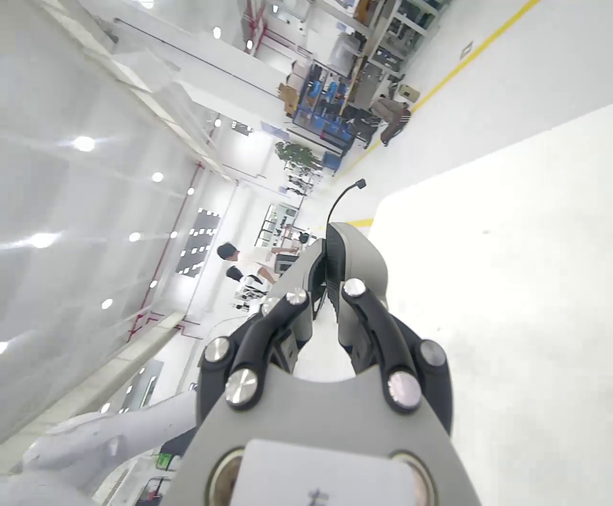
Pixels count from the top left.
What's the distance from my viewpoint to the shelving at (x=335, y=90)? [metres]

Seen from the camera, the shelving at (x=335, y=90) lies at a depth of 4.146m.

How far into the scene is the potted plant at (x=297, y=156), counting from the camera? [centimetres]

The distance between the lens and the potted plant at (x=297, y=156) is 562.6cm.

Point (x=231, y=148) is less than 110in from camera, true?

No.

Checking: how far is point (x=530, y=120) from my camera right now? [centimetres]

The range from the camera to point (x=530, y=120) is 113.7cm.

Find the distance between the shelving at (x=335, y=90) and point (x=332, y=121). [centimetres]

Point (x=332, y=121) lies at a distance from the shelving at (x=335, y=90) of about 53.6cm.

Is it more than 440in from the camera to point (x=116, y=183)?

No.

